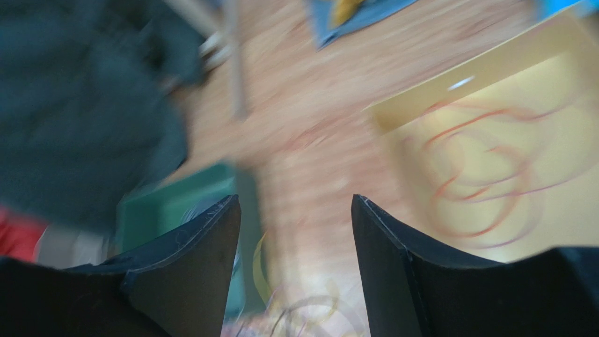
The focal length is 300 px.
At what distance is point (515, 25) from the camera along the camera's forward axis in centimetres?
31.2

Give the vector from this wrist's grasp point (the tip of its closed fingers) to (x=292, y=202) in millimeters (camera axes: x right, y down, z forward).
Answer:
(-3, 27, 229)

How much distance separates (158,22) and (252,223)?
1.098ft

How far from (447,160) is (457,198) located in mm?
40

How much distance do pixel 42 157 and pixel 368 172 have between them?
401mm

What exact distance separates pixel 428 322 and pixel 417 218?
0.259 meters

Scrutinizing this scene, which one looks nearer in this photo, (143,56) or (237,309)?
(237,309)

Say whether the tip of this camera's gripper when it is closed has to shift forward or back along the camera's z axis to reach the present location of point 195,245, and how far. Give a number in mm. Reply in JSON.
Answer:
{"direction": "back", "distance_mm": 63}

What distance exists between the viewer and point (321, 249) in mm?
345

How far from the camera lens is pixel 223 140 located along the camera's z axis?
1.530 feet

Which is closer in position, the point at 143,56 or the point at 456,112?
the point at 456,112

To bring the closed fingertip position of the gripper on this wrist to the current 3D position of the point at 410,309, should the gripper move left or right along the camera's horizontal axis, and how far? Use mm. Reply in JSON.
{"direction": "right", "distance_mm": 28}

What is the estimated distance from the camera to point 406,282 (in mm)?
73

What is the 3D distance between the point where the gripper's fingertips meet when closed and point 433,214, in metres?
0.205

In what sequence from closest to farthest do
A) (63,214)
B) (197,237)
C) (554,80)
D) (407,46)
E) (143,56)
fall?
(197,237)
(554,80)
(407,46)
(63,214)
(143,56)

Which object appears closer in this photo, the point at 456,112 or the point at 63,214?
the point at 456,112

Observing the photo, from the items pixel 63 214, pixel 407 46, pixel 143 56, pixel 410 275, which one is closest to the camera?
pixel 410 275

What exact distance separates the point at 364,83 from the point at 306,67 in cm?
9.6

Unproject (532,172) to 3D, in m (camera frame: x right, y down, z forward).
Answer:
(0.214, 0.004, 0.269)

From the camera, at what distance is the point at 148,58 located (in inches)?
17.40

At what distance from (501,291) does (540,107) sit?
317 mm

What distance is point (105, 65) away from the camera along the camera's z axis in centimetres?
40.5

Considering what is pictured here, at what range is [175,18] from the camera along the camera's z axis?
46.5 centimetres

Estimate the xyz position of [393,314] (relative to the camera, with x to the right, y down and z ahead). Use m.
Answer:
(0.027, 0.041, 0.083)

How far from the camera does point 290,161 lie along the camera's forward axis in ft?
1.305

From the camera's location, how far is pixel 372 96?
368 millimetres

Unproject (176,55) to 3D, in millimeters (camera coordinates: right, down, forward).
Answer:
(-186, -174, 467)
